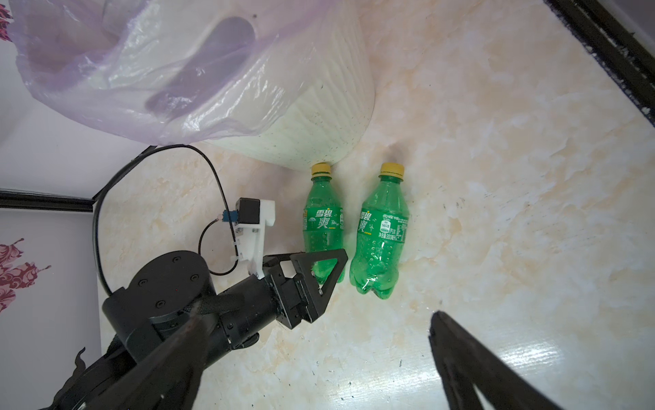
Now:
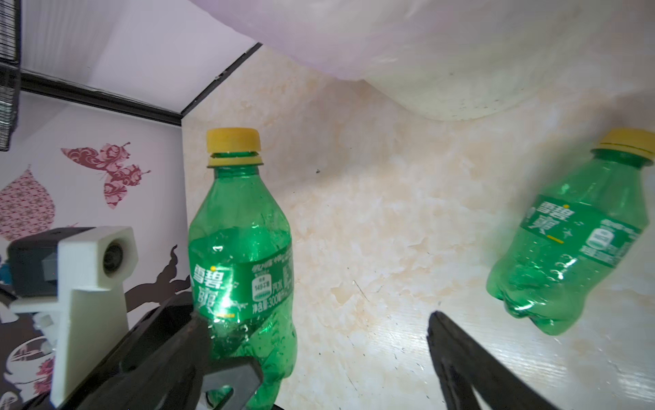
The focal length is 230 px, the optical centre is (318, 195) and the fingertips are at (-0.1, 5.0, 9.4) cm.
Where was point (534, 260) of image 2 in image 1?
[369, 252]
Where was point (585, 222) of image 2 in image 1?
[377, 218]
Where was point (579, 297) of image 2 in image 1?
[392, 267]
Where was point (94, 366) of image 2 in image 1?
out of view
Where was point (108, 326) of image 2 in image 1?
out of view
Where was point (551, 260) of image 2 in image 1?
[370, 247]
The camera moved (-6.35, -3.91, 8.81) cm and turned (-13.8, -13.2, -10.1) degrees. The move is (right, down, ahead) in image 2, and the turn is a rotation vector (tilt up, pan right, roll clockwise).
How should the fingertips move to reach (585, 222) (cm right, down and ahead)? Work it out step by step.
Match in image 1: (377, 218)
Lens distortion: small
Without the rotation = (377, 218) rotated by (13.8, 13.2, 10.1) degrees = (438, 178)
Shift in x = 438 - 585 = -147 px
Pixels from centre = 438 - 318 = 120 px
Depth = (focal length × move right - pixels from centre × move ahead) / shift = (230 × (-6.35) - 120 × 8.81) / (-147) = (-1460.5 - 1057.2) / (-147) = -2517.7 / (-147) = 17.1 cm
Right of the camera ≈ 20.0 cm
Down from the camera ≈ 1.9 cm
From the fingertips = (right, down, depth) - fingertips = (20.0, 1.9, 17.1) - (-0.1, 5.0, 9.4) = (20.1, -3.1, 7.7) cm
Between the fingers? no
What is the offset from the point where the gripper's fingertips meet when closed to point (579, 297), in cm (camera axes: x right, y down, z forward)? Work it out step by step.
Match in image 1: (392, 267)
Lens distortion: small
Without the rotation = (392, 267) rotated by (13.8, 13.2, 10.1) degrees = (440, 231)
Shift in x = 440 - 579 = -139 px
Pixels from centre = 440 - 318 = 122 px
Depth = (focal length × move right - pixels from centre × move ahead) / shift = (230 × (-6.35) - 122 × 8.81) / (-139) = (-1460.5 - 1074.82) / (-139) = -2535.32 / (-139) = 18.2 cm
Right of the camera ≈ 20.7 cm
Down from the camera ≈ 7.6 cm
From the fingertips = (right, down, depth) - fingertips = (20.7, 7.6, 18.2) - (-0.1, 5.0, 9.4) = (20.8, 2.6, 8.8) cm
Between the fingers? no
